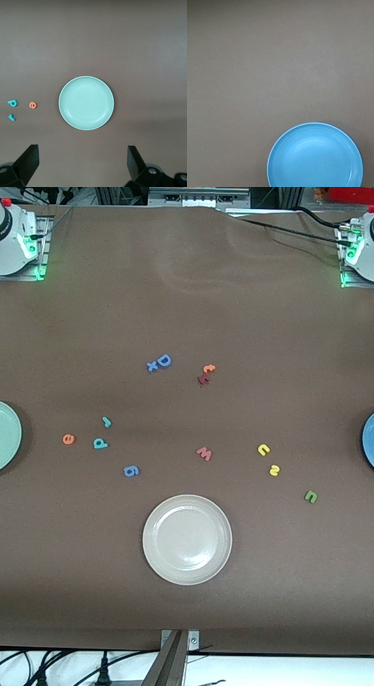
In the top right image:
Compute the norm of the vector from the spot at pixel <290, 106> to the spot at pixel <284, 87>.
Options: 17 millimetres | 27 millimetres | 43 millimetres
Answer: 43 millimetres
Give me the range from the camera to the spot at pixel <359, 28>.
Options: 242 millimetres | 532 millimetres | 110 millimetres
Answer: 532 millimetres
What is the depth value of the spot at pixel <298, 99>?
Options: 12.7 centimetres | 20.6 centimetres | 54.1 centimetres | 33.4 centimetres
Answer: 54.1 centimetres
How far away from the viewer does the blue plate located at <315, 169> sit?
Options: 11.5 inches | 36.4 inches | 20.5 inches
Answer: 20.5 inches
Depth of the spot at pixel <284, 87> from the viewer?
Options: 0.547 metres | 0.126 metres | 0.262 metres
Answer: 0.547 metres
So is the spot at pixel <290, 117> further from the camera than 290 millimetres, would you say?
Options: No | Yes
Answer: Yes
